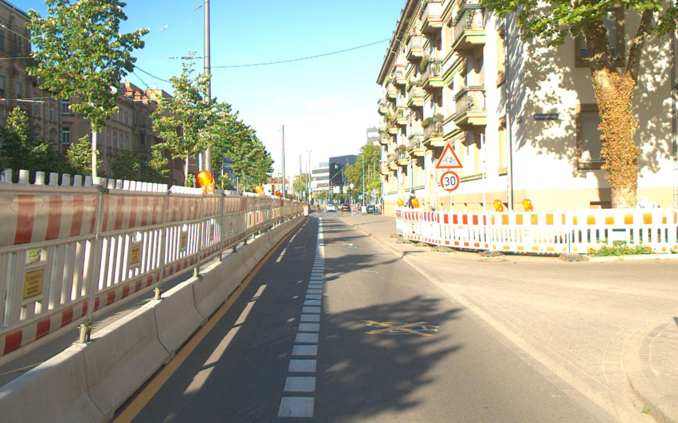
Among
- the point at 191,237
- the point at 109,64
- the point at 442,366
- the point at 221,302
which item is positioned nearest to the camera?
the point at 442,366

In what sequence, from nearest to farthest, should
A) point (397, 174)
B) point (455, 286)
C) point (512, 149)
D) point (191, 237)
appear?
1. point (191, 237)
2. point (455, 286)
3. point (512, 149)
4. point (397, 174)

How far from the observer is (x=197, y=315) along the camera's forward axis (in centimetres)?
861

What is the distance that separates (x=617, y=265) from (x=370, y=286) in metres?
6.00

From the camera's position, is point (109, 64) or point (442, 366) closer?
point (442, 366)

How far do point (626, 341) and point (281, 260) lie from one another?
11978 millimetres

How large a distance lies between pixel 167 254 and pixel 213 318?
2.13 meters

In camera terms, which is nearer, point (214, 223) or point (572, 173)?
point (214, 223)

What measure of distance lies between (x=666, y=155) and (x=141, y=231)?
21.3m

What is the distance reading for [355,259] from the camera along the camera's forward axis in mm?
19242

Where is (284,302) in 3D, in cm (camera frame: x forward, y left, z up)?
(1106, 83, -132)

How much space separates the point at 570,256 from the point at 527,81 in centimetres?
862

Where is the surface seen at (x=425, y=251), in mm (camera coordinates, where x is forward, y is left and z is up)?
(19962, -2389, -1062)

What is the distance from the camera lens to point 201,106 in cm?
2491

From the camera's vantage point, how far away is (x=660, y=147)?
23541 mm

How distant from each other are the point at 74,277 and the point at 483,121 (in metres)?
26.0

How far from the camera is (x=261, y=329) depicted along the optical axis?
8671 mm

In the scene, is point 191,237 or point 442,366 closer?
point 442,366

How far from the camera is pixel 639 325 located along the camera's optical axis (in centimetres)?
854

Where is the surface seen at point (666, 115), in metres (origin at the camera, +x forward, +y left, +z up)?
(23.51, -10.71, 2.98)

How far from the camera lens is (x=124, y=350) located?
18.8ft

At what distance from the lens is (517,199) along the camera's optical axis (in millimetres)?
24681

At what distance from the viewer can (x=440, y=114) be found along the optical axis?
131 ft
